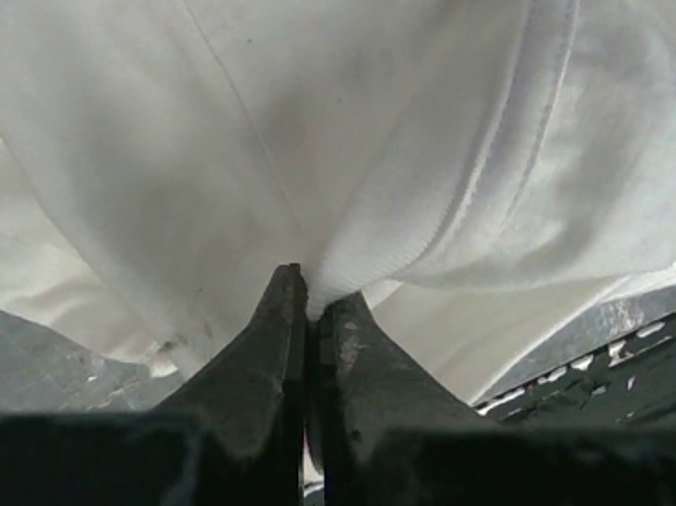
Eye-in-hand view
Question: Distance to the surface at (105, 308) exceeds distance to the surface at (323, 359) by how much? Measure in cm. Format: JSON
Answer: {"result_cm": 11.5}

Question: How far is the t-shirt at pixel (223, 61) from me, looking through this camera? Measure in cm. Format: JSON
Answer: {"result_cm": 15.6}

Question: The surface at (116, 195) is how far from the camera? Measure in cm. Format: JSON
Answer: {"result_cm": 16.0}

